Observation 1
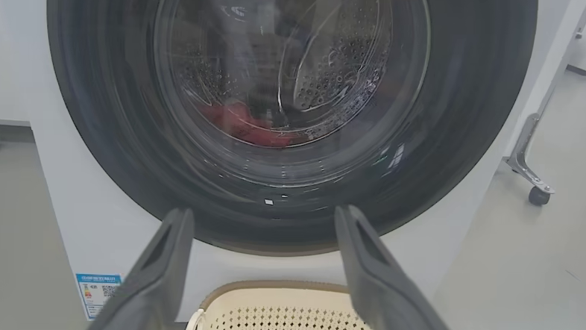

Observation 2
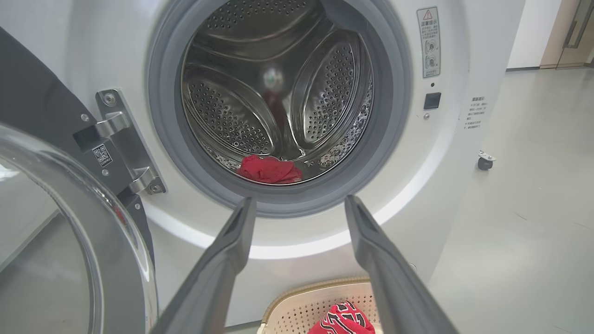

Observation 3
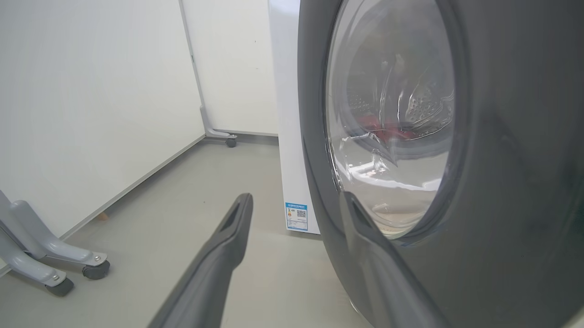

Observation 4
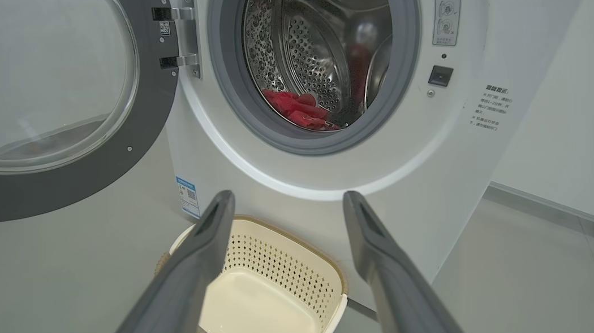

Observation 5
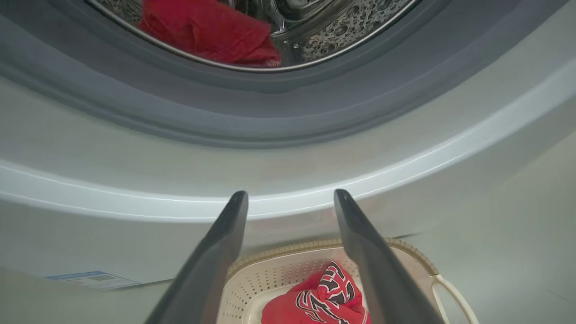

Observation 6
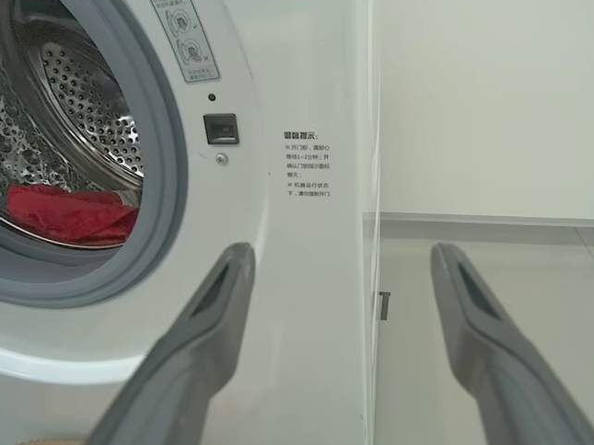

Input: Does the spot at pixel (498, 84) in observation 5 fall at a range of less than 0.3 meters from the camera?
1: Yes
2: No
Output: 1
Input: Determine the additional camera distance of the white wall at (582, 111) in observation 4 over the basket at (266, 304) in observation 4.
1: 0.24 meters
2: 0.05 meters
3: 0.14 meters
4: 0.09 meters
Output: 1
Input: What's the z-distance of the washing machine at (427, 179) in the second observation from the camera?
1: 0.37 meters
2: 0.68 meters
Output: 1
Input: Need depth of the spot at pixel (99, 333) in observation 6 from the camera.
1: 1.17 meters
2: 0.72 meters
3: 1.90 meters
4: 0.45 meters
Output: 4
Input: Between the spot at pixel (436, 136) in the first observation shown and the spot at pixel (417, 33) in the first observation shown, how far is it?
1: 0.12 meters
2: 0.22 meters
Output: 1
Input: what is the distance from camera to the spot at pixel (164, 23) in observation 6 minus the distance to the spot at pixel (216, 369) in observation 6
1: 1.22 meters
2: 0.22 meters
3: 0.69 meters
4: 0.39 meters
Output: 2
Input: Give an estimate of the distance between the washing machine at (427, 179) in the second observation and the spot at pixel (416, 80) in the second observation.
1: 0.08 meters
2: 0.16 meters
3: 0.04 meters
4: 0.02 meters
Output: 2
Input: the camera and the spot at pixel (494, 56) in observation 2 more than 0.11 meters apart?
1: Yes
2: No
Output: 1
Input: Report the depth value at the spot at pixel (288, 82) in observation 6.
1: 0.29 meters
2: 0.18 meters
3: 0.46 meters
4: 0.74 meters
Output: 1
